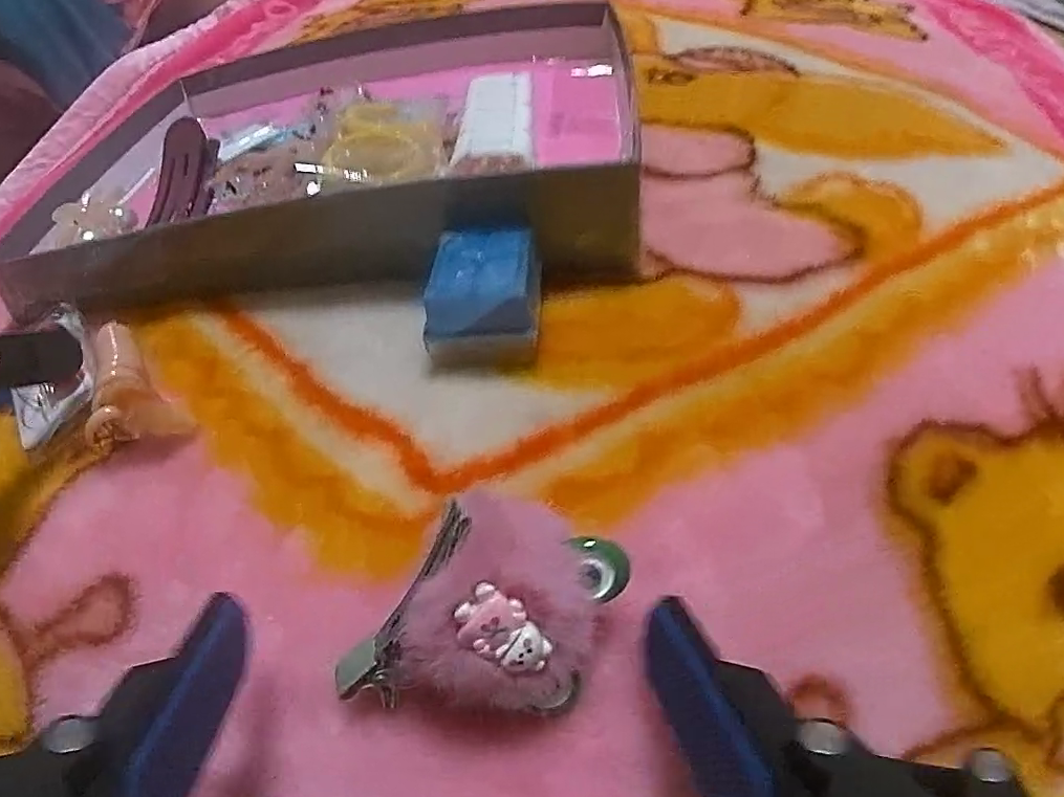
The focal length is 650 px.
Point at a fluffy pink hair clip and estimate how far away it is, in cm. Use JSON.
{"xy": [495, 624], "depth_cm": 10.2}
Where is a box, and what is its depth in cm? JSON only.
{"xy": [565, 105], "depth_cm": 28.8}
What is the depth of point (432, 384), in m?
0.184
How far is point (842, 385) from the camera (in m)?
0.155
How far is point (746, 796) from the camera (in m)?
0.065
